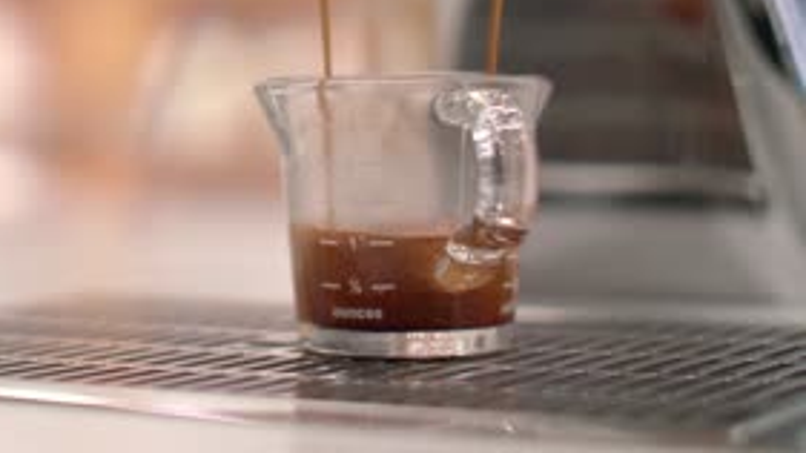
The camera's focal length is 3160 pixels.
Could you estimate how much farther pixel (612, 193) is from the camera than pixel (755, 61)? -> 14.2 cm.
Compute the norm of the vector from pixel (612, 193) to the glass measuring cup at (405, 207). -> 28.8 cm.
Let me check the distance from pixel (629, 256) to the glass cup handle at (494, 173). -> 27.9 cm.
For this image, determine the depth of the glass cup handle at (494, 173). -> 69.7 cm.
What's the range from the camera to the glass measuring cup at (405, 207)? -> 70.9 cm.
